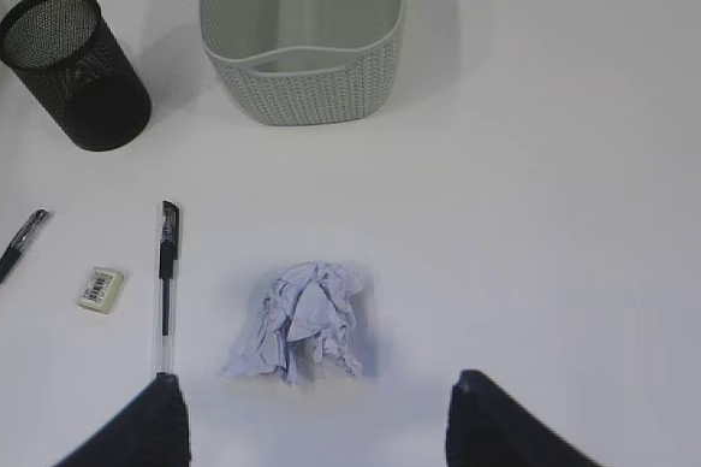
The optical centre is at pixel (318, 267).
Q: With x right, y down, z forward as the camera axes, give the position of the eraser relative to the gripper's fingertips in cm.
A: (-16.3, -0.7, 32.7)
